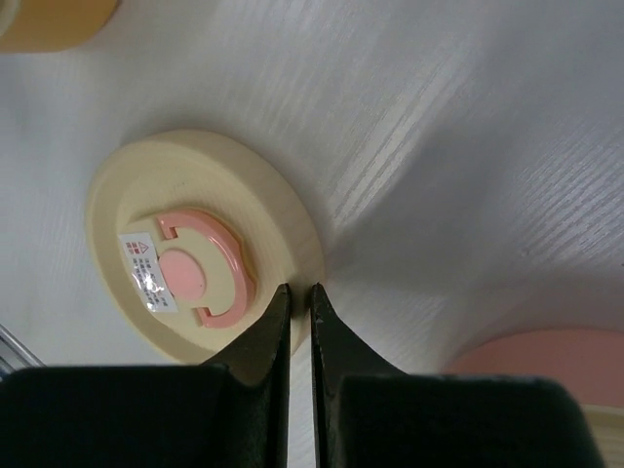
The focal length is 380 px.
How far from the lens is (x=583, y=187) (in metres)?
0.106

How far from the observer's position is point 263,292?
153 mm

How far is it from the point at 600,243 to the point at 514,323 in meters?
0.037

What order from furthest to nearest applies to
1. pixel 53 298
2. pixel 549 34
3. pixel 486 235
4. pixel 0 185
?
1. pixel 53 298
2. pixel 0 185
3. pixel 486 235
4. pixel 549 34

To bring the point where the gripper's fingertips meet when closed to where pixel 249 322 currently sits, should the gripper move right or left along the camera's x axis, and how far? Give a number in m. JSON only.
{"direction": "left", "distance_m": 0.023}

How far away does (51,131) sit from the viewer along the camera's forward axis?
0.190 m

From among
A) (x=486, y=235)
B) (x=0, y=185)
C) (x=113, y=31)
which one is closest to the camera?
(x=486, y=235)

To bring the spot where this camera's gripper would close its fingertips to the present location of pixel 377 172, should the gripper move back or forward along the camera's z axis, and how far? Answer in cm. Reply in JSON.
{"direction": "back", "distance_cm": 2.0}

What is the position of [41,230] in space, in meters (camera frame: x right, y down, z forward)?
(-0.164, -0.004, 0.229)

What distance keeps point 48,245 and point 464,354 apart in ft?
0.789

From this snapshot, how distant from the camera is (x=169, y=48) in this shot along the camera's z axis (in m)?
0.143

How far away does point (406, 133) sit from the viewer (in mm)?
120

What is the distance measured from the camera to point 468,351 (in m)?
0.141

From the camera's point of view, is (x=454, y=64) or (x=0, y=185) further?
(x=0, y=185)

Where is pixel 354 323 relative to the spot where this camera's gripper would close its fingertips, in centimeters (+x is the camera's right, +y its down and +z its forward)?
(2.1, 1.5, 0.9)

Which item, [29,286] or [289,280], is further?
[29,286]

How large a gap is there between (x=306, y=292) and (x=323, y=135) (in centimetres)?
5.7

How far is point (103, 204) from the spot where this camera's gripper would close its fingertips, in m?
0.098

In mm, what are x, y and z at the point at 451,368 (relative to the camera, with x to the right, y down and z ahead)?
(53, 50, 145)

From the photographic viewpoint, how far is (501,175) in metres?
0.114

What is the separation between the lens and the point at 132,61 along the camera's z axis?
0.153 metres

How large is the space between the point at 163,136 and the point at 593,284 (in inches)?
6.10

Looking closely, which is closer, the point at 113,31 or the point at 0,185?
the point at 113,31

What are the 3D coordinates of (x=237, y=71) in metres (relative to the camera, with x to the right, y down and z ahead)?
(-0.027, -0.059, 0.136)

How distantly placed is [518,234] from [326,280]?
71 millimetres

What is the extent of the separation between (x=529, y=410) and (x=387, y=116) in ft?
0.339

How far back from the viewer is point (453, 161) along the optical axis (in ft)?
0.386
